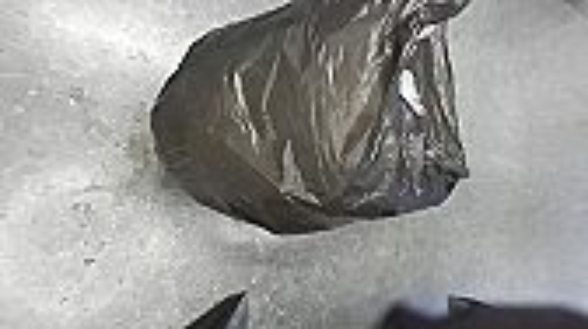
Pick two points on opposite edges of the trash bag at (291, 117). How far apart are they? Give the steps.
Real size ~ 37.4 cm
Endpoints: (152, 117), (453, 117)
Size in the image = 453 - 152 = 301 px
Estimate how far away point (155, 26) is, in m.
0.437
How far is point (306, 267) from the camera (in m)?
0.508
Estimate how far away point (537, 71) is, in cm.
90.5
